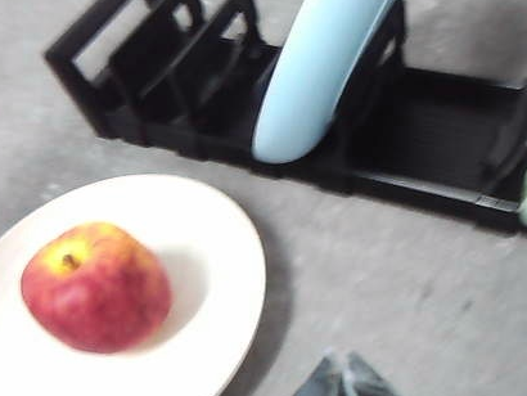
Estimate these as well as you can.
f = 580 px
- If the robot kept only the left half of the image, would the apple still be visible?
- yes
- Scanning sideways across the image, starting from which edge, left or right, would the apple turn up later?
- right
